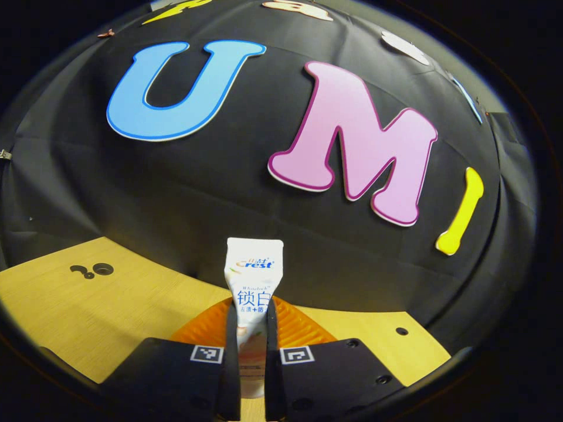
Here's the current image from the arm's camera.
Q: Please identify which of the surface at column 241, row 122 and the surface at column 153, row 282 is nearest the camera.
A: the surface at column 241, row 122
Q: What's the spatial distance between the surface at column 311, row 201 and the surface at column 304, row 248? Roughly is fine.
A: 109 mm
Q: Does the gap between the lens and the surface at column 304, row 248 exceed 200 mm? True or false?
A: true
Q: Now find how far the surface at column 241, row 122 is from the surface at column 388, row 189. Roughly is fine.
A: 308 mm
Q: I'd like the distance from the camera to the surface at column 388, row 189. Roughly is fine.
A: 331 mm
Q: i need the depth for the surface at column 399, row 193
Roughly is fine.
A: 334 mm
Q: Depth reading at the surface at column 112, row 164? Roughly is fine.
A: 280 mm
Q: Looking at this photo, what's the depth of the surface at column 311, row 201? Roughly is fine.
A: 332 mm
